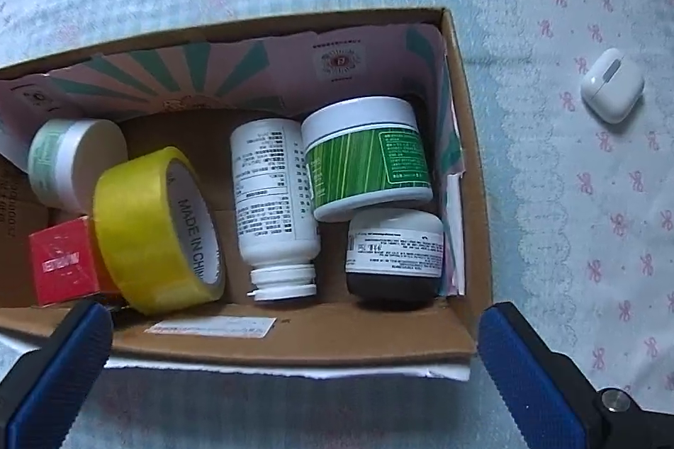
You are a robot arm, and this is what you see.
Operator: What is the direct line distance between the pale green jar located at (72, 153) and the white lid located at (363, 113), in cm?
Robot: I'd say 18 cm.
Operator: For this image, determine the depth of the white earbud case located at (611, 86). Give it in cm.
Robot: The white earbud case located at (611, 86) sits about 24 cm away.
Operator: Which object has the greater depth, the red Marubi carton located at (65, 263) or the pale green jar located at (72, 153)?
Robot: The pale green jar, it's more distant.
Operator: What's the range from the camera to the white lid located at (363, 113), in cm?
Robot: 22 cm from the camera.
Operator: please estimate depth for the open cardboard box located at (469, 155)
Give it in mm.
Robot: Close to 181 mm.
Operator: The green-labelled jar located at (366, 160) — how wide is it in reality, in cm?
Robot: It's about 6 cm across.
